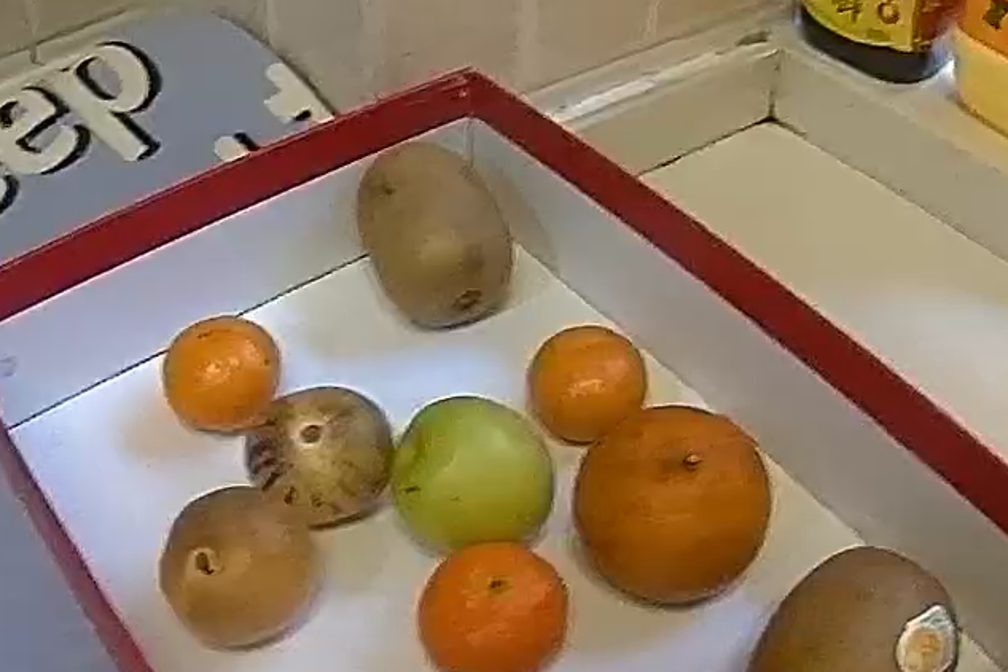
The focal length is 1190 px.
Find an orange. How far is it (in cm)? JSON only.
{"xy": [489, 615], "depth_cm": 32.1}
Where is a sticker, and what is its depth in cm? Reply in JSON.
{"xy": [922, 652], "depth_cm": 27.8}
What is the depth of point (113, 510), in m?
0.39
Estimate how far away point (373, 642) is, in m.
0.35
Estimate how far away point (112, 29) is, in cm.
58.1
